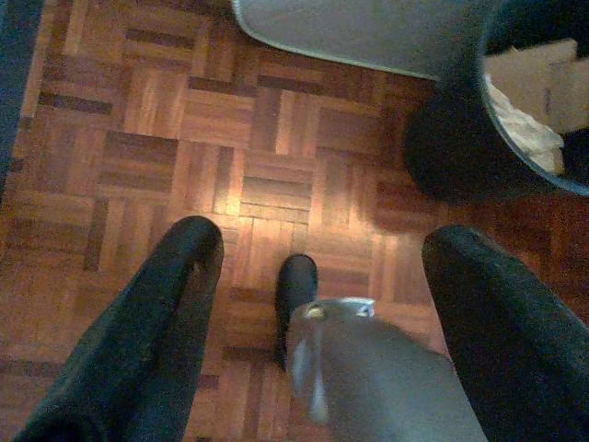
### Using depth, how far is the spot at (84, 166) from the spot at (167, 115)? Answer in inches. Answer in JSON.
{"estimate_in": 6.4}

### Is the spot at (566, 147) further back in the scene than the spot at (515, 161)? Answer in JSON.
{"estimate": true}

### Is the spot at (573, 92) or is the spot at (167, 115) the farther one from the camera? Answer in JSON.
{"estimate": "spot at (167, 115)"}

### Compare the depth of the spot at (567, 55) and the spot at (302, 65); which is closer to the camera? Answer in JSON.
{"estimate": "spot at (567, 55)"}

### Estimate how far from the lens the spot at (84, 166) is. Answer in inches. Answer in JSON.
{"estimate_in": 24.8}

